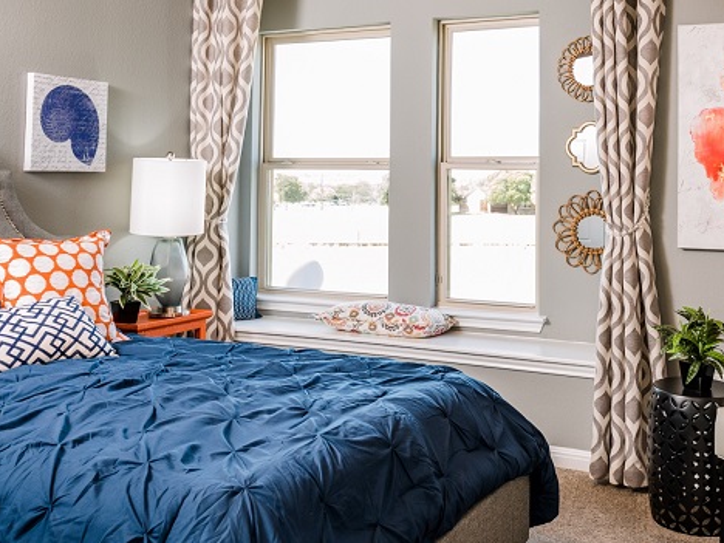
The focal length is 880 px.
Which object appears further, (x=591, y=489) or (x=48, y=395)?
(x=591, y=489)

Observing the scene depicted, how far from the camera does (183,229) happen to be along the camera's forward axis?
4101 millimetres

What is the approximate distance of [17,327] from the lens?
278 centimetres

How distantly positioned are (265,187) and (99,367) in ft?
7.63

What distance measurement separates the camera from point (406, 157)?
4379 mm

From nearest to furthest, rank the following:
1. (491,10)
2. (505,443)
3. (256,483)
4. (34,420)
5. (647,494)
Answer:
(256,483) → (34,420) → (505,443) → (647,494) → (491,10)

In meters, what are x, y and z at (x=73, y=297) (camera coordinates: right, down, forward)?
(-0.99, 0.09, 3.12)

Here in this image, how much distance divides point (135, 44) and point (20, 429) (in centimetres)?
271

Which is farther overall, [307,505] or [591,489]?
[591,489]

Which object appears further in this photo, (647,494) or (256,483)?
(647,494)

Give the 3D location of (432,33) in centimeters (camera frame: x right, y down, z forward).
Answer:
(35, -116, 429)

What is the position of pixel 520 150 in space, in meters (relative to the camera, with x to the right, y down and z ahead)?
(0.77, -0.59, 4.22)

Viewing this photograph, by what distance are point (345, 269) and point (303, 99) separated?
96 cm

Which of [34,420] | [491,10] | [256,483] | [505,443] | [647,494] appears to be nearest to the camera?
[256,483]

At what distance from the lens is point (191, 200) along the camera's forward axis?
162 inches

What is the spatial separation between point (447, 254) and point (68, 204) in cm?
180

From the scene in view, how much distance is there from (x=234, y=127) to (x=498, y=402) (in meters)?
2.41

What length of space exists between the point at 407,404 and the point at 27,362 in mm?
1208

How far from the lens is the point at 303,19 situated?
4.66 m

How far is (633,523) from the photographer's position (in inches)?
126

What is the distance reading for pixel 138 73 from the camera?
441cm

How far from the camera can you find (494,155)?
4283 millimetres

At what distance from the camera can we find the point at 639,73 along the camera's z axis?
3504 millimetres
